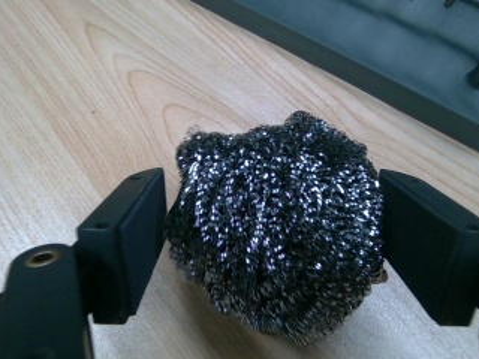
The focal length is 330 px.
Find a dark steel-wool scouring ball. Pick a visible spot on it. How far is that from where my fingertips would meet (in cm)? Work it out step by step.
Where the fingertips would meet: pixel (269, 198), depth: about 11.2 cm
Dark steel-wool scouring ball: pixel (273, 223), depth: about 7.8 cm
Forward = object depth - fingertip depth = 7.8 - 11.2 = -3.4 cm
Right of the fingertips: about -0.2 cm
Down from the fingertips: about 0.4 cm
Total distance = sqrt(forward^2 + right^2 + down^2) = sqrt((-3.4)^2 + (-0.2)^2 + 0.4^2) = 3.4 cm
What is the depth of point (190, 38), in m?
0.17
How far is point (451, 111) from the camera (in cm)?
14.0
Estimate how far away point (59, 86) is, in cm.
15.8
